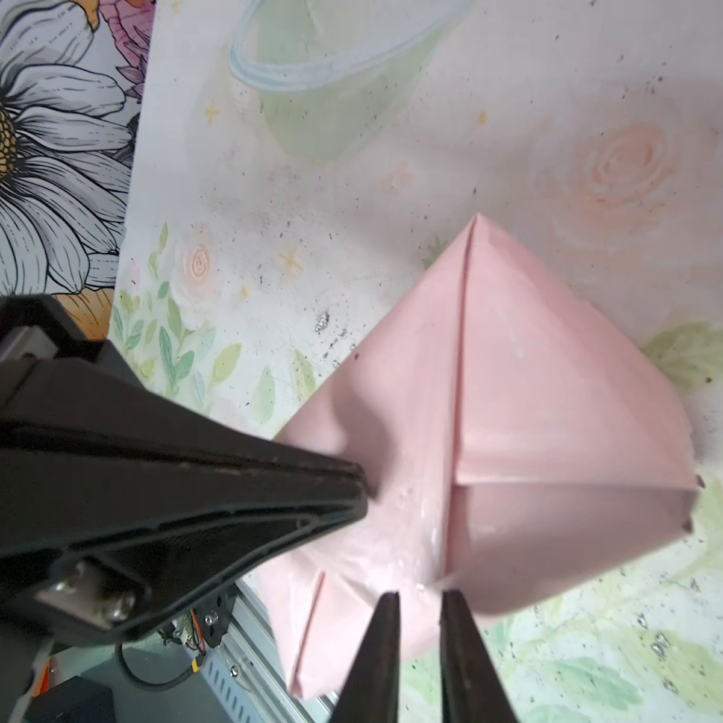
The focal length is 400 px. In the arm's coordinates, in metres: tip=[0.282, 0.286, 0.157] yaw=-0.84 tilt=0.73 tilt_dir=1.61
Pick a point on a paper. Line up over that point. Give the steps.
Paper: pixel (508, 420)
Spot straight below the gripper: (432, 598)
Gap right in the image ≈ 0.018 m
Gap up in the image ≈ 0.042 m
Image right, in the arm's axes = (cos(yaw), sin(yaw)) = (cos(-0.84), sin(-0.84)) = (0.667, -0.745)
Image up, in the arm's axes = (-sin(yaw), cos(yaw)) = (0.745, 0.667)
Move = gap right · image right + gap up · image up = 0.018 · (0.667, -0.745) + 0.042 · (0.745, 0.667) = (0.043, 0.015) m
Target = tip + move = (0.282, 0.286) + (0.043, 0.015) = (0.325, 0.301) m
Distance to move = √(0.043² + 0.015²) = 0.046 m
Already lined up (within 0.02 m)? 0.046 ≥ 0.02, so no
